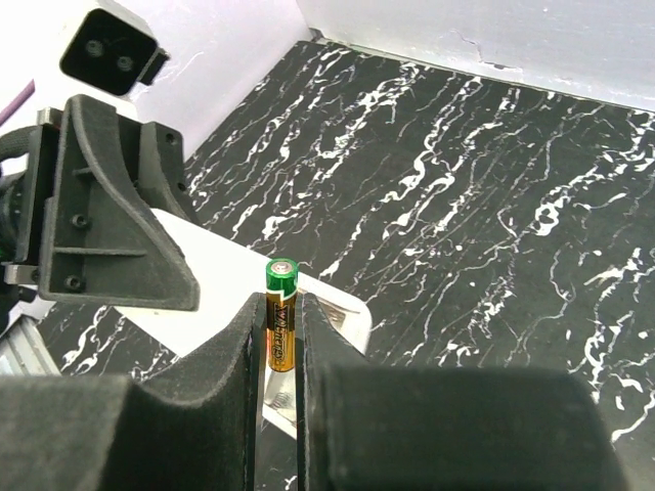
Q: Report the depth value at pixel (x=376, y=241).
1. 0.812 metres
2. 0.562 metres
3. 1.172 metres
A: 2
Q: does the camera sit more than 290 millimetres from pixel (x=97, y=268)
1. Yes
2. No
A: 2
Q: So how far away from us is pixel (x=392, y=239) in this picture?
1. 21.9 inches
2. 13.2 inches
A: 1
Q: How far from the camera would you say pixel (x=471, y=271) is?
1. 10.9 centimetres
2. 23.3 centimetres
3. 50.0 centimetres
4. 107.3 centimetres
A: 3
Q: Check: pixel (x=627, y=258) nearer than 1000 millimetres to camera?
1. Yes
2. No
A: 1
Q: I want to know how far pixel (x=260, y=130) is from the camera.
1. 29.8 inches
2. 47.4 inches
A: 1
